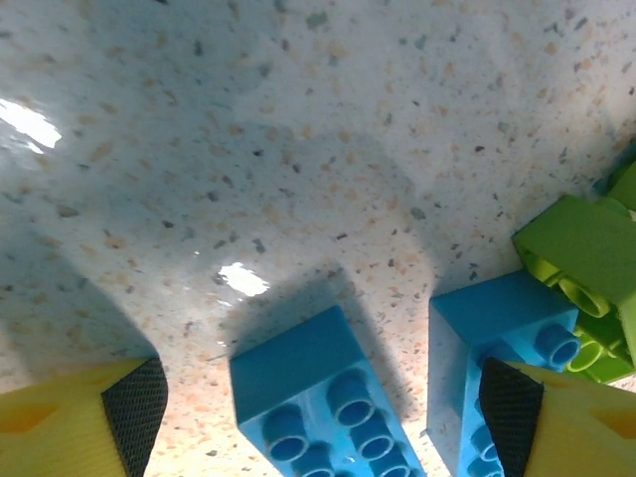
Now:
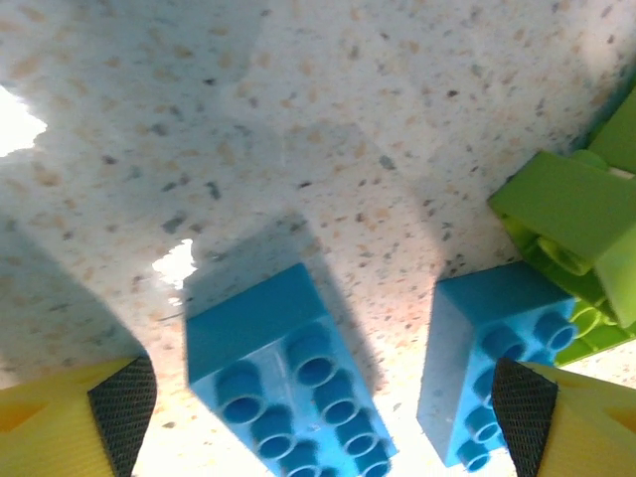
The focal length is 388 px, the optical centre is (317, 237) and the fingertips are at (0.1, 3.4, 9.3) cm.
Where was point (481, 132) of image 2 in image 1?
[506, 181]
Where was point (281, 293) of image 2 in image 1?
[320, 336]
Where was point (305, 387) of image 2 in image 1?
[344, 426]
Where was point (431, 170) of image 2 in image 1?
[459, 217]
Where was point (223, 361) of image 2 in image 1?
[269, 402]
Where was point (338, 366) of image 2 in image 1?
[374, 406]
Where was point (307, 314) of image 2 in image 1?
[346, 358]
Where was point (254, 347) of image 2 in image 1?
[298, 389]
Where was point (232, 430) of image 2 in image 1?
[276, 466]
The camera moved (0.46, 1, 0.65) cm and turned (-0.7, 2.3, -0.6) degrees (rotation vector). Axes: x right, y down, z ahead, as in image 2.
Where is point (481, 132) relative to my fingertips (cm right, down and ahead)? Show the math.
In image 1: (506, 181)
Lens distortion: small
Corrected for the turn = (506, 181) rotated by (0.7, -2.3, 0.6) degrees = (488, 179)
Shift in y = 179 - 132 = 47 px
Pixels from centre = 179 - 237 = -58 px
Depth = (focal length * move down - pixels from centre * move ahead) / shift = (388 * 1 - (-58) * 0.65) / 47 = (388 - (-37.7)) / 47 = 425.7 / 47 = 9.1 cm
Right of the camera = (x - centre x) * depth / focal length = (481 - 317) * 9.1 / 388 = 3.8 cm
Down from the camera = (y - centre y) * depth / focal length = (132 - 237) * 9.1 / 388 = -2.5 cm
From the fingertips = (right, down, depth) - fingertips = (3.8, -2.5, 9.1) - (0.1, 3.4, 9.3) = (3.7, -5.9, -0.2) cm
Between the fingers? no
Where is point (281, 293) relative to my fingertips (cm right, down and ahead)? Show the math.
In image 1: (320, 336)
Lens distortion: small
Corrected for the turn = (320, 336) rotated by (0.7, -2.3, 0.6) degrees = (303, 331)
Shift in y = 331 - 293 = 38 px
Pixels from centre = 331 - 237 = 94 px
Depth = (focal length * move down - pixels from centre * move ahead) / shift = (388 * 1 - 94 * 0.65) / 38 = (388 - 61.1) / 38 = 326.9 / 38 = 8.6 cm
Right of the camera = (x - centre x) * depth / focal length = (281 - 317) * 8.6 / 388 = -0.8 cm
Down from the camera = (y - centre y) * depth / focal length = (293 - 237) * 8.6 / 388 = 1.2 cm
From the fingertips = (right, down, depth) - fingertips = (-0.8, 1.2, 8.6) - (0.1, 3.4, 9.3) = (-0.9, -2.2, -0.7) cm
Between the fingers? no
